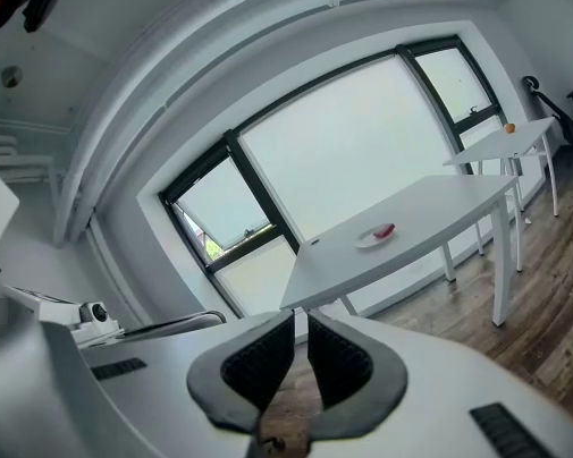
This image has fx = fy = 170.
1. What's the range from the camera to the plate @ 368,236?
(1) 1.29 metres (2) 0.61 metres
2
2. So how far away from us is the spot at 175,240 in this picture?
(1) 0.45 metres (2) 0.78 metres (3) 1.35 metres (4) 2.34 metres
3
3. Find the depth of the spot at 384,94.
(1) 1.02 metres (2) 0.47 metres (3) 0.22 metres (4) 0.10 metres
1
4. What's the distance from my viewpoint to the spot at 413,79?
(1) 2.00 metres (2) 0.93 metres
2
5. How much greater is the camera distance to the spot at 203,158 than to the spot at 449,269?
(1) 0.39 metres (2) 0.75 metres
1
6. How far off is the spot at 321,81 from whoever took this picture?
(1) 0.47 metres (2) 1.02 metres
2
